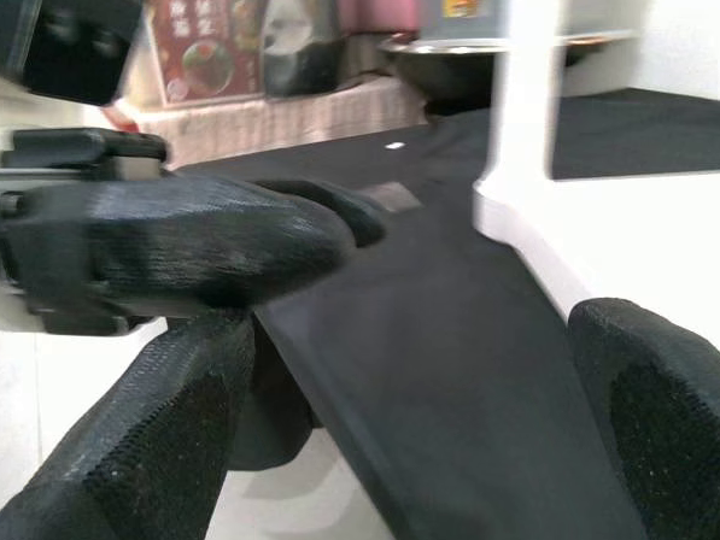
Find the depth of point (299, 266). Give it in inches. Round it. Estimated at 4 in.
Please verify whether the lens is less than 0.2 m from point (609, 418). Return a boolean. true
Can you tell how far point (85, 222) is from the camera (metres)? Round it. Maybe 0.09 m.
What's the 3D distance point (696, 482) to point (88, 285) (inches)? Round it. Around 4 in, point to point.
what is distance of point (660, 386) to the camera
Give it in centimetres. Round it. It's roughly 7 cm from the lens.
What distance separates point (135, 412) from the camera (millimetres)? 64 mm.
